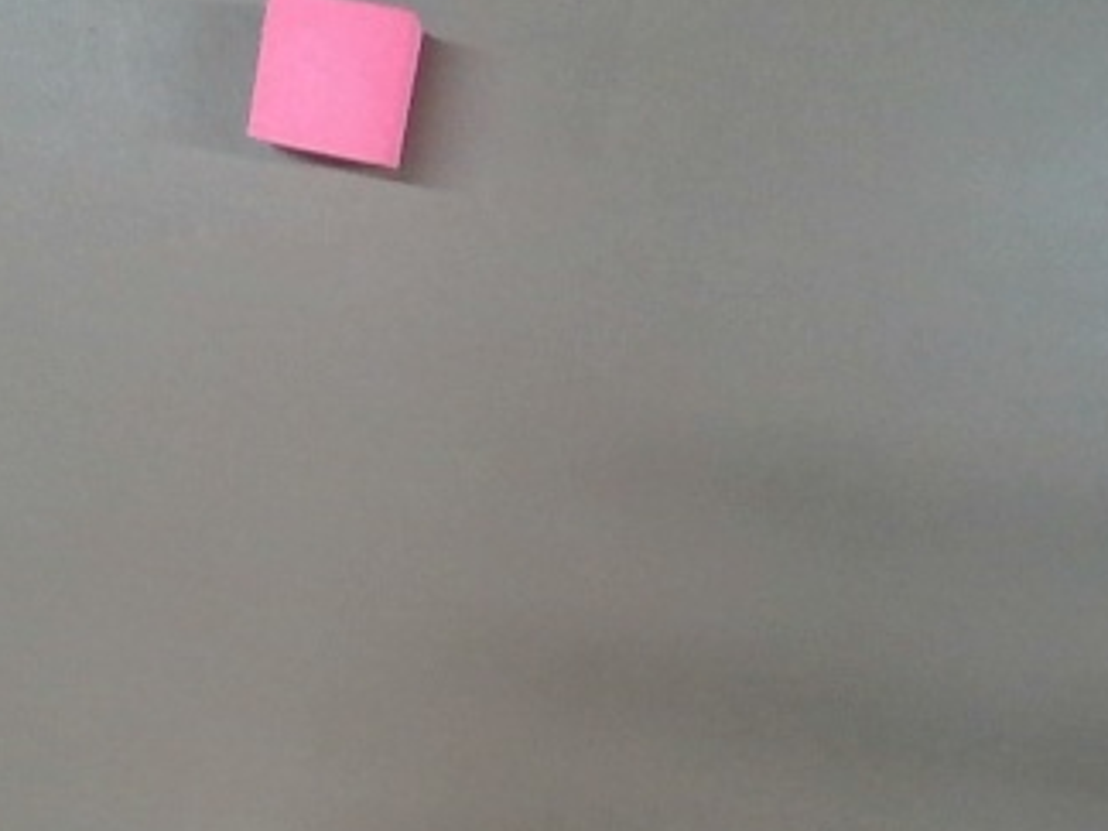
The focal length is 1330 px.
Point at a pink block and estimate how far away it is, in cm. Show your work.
Location: (340, 59)
Edges: (259, 62), (410, 90)
Span in pixels = √((410 − 259)² + (90 − 62)²) = 154 px
Real span ≈ 6.2 cm
Distance from the camera = focal length × real span ÷ span in pixels = 1330 × 6.2 ÷ 154 = 53.5 cm
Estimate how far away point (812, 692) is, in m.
0.636
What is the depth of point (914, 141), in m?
0.577
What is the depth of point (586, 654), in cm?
64.1
